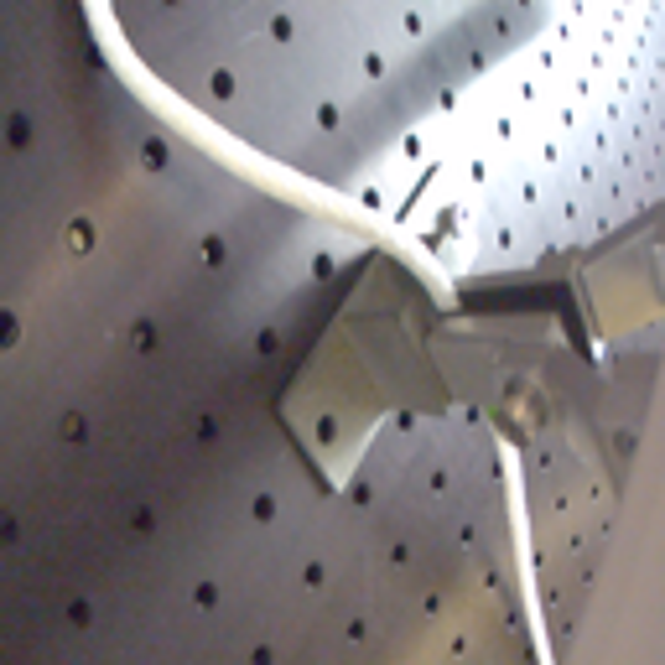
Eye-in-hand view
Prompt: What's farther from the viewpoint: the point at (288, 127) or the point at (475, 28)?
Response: My answer is the point at (475, 28).

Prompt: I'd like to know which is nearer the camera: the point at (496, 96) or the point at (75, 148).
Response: I'd say the point at (75, 148).

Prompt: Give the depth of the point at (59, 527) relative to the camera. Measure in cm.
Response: The point at (59, 527) sits about 11.7 cm away.

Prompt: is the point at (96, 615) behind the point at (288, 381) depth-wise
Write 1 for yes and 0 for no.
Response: 0

